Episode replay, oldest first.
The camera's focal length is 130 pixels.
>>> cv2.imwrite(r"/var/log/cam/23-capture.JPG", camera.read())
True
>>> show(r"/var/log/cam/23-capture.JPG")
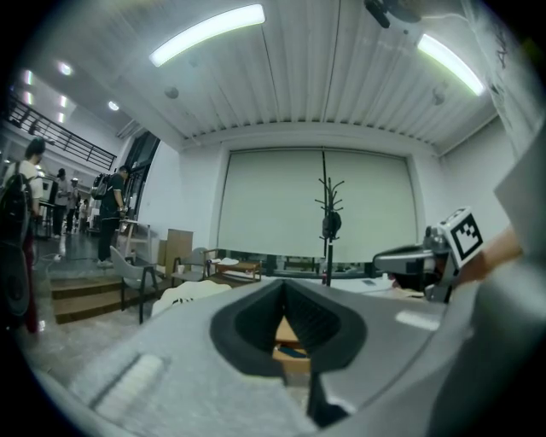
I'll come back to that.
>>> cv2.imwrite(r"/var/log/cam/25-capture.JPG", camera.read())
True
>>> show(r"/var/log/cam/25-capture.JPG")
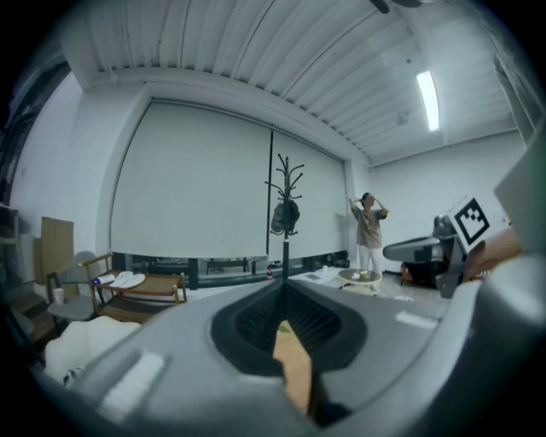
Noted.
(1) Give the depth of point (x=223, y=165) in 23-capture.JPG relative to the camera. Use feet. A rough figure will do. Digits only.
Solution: 7
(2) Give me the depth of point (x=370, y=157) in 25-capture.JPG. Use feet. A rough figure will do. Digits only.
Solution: 9
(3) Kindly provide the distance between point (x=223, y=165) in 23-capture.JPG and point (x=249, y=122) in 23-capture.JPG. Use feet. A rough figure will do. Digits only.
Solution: 3
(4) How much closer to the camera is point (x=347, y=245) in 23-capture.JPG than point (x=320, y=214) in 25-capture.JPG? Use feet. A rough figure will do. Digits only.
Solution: 1
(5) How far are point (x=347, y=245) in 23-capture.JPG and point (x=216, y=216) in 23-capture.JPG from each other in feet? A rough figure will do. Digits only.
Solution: 7
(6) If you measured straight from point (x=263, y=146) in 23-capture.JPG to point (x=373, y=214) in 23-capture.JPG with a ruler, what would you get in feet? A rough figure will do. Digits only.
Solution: 7
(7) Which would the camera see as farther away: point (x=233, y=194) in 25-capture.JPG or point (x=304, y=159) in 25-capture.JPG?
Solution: point (x=304, y=159) in 25-capture.JPG
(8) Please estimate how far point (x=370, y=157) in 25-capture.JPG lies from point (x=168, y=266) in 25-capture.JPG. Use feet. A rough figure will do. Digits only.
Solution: 15
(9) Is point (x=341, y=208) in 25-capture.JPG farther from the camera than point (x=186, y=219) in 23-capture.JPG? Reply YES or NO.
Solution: YES
